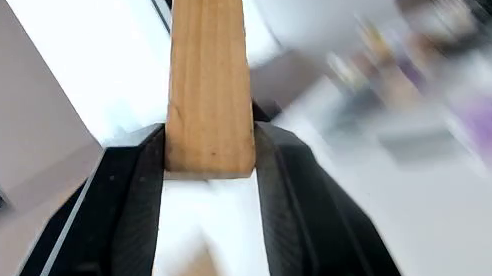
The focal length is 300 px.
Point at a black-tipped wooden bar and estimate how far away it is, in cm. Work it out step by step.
Location: (205, 27)
Edges: (171, 30), (244, 30)
Span in the image = 244 - 171 = 73 px
Physical span ≈ 2.8 cm
Depth = focal length * physical span / span in the image = 300 * 2.8 / 73 = 11.5 cm
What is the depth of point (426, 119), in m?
0.646
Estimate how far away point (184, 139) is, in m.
0.098
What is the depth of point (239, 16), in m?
0.119
